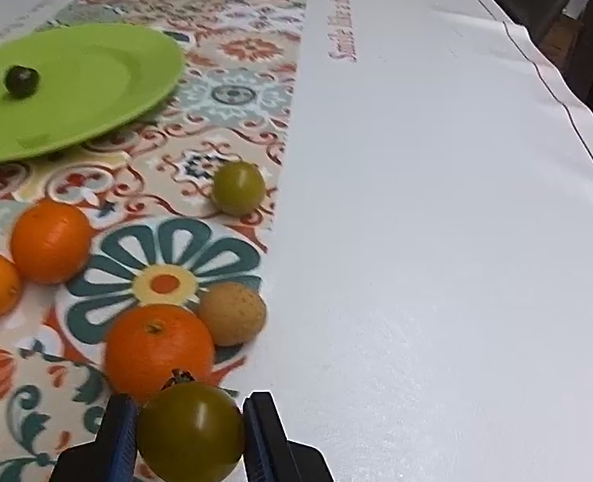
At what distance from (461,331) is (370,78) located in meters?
0.242

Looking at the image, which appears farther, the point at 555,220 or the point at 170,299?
the point at 555,220

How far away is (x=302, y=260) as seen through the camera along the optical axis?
233 millimetres

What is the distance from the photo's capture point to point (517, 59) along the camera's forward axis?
482 millimetres

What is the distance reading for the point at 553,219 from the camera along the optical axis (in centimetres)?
28.4

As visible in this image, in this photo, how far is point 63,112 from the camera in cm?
30.4

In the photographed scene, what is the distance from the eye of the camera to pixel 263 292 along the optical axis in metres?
0.217

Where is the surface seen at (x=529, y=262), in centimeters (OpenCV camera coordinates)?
(13.4, 1.0, 25.2)

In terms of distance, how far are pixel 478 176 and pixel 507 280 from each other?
0.287 ft

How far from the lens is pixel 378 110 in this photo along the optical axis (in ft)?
1.132

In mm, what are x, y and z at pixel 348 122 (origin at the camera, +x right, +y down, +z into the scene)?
(38, -81, 328)

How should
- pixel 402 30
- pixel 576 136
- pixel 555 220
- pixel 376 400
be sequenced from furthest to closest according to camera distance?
pixel 402 30, pixel 576 136, pixel 555 220, pixel 376 400

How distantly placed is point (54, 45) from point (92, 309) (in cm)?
30.0

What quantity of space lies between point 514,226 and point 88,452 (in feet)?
0.858

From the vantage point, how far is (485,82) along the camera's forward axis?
0.414 m

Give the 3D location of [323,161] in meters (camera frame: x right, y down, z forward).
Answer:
(0.018, -0.048, 0.292)

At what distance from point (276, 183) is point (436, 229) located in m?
0.094

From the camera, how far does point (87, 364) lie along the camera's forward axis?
0.179 metres

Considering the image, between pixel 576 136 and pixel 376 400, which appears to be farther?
pixel 576 136

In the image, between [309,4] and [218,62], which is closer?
[218,62]

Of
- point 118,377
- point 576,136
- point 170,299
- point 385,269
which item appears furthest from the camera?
point 576,136

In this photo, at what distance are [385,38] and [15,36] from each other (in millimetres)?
395

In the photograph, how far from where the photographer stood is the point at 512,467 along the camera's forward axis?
169 mm
